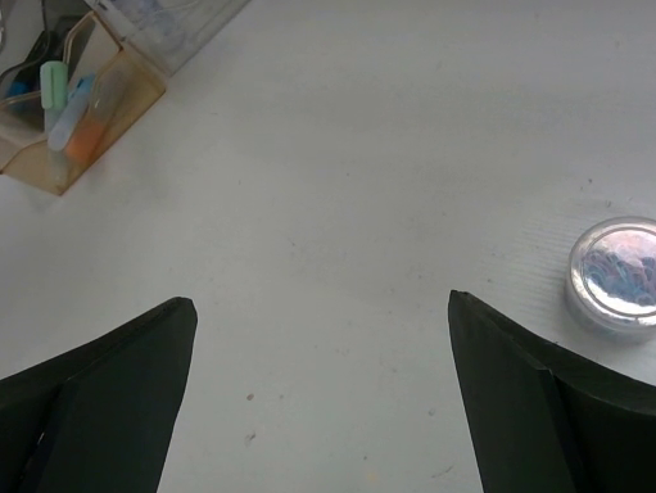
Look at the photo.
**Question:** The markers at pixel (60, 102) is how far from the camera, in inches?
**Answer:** About 19.0 inches.

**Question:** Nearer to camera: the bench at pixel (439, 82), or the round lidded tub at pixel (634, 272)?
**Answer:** The round lidded tub.

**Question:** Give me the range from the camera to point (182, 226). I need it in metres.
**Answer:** About 0.433 metres.

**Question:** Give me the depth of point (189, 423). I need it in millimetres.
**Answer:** About 373 millimetres.

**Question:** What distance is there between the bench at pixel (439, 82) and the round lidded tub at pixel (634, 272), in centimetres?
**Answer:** About 20.2 centimetres.

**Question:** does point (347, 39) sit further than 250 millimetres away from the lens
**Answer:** Yes.

